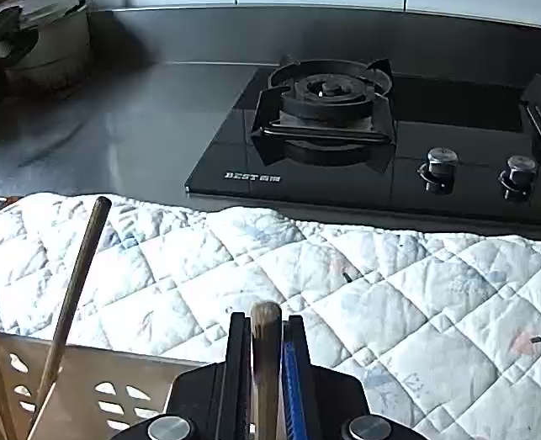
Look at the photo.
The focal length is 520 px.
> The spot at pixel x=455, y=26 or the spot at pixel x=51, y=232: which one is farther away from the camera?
the spot at pixel x=455, y=26
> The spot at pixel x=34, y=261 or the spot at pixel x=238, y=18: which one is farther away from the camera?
the spot at pixel x=238, y=18
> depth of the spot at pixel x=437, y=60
approx. 920 millimetres
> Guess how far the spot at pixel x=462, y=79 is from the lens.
approx. 925 millimetres
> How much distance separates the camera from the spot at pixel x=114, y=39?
approx. 1026 millimetres
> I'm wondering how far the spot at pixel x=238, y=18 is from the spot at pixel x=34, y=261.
approx. 656 millimetres
